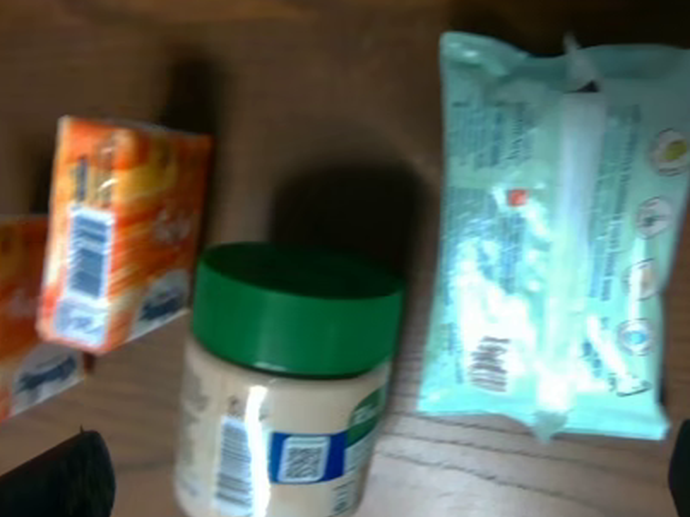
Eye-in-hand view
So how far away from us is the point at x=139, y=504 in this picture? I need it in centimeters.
25.9cm
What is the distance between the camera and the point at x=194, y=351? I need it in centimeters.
16.8cm
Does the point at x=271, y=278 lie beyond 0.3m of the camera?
no
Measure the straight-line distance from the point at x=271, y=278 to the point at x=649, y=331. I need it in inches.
4.6in
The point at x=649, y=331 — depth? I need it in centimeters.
16.4cm
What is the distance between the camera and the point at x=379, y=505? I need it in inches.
8.9in
